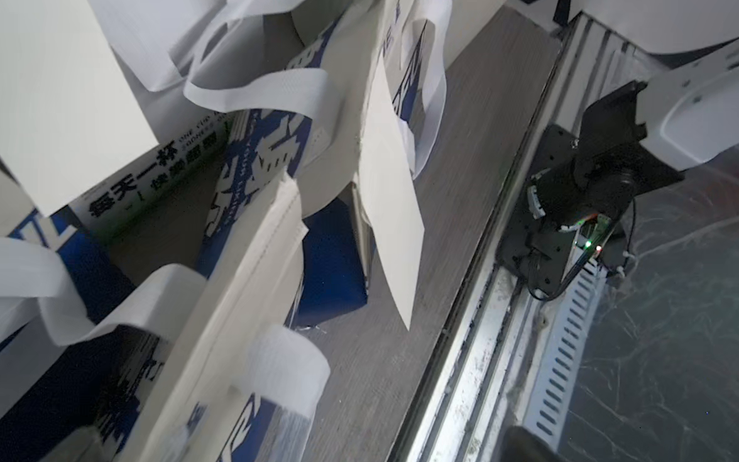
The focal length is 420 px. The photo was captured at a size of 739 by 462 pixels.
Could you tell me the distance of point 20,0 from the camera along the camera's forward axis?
0.157 metres

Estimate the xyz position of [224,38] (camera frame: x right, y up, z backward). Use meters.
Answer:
(-0.101, 0.126, -0.277)

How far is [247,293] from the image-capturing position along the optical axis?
0.142 m

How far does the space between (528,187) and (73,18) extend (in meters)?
0.468

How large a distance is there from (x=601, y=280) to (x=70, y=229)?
1.702ft

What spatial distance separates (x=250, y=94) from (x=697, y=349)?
550mm

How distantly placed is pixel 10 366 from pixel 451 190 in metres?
0.425

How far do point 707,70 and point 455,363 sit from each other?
0.294 m

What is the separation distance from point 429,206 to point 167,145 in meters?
0.281

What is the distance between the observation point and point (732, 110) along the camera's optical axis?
0.347m

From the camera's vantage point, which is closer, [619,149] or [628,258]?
[619,149]

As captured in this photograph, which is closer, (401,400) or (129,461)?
(129,461)

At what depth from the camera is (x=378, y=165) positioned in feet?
0.632

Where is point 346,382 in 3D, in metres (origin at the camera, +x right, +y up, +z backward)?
(-0.024, -0.127, -0.388)

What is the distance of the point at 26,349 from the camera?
19.0 centimetres

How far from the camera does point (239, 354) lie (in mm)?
150

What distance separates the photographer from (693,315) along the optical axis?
0.545 meters

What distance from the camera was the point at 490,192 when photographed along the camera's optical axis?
51.6cm

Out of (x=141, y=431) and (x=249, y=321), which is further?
(x=249, y=321)

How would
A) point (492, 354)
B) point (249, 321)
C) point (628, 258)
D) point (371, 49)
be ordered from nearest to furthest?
point (249, 321) → point (371, 49) → point (492, 354) → point (628, 258)

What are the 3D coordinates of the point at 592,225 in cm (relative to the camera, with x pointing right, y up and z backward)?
(23.5, 0.7, -51.2)

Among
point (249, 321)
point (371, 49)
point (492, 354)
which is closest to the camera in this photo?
point (249, 321)

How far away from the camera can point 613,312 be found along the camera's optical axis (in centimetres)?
51.1
